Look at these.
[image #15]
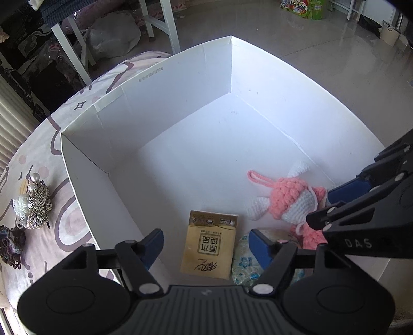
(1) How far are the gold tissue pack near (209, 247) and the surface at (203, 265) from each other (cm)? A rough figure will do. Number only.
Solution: 2
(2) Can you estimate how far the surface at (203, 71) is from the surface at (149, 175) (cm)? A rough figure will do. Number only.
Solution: 17
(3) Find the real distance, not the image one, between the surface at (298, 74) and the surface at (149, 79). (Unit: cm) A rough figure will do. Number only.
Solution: 18
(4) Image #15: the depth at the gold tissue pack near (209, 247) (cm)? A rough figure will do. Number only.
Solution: 20
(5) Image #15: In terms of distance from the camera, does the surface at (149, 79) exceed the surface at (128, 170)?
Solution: nope
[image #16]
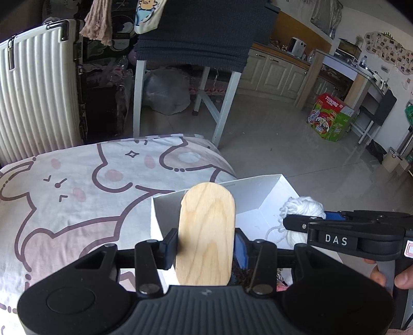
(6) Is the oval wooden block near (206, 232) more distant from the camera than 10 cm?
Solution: yep
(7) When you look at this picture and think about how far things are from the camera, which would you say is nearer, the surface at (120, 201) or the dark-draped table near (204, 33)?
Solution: surface at (120, 201)
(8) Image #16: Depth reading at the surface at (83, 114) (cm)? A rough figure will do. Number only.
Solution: 58
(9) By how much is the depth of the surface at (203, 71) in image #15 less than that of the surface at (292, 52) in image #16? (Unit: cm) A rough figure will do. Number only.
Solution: 128
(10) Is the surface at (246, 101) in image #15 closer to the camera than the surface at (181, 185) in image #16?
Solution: yep
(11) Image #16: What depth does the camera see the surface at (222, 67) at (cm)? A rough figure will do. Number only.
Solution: 56
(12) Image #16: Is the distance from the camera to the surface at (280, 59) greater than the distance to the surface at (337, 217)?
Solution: yep
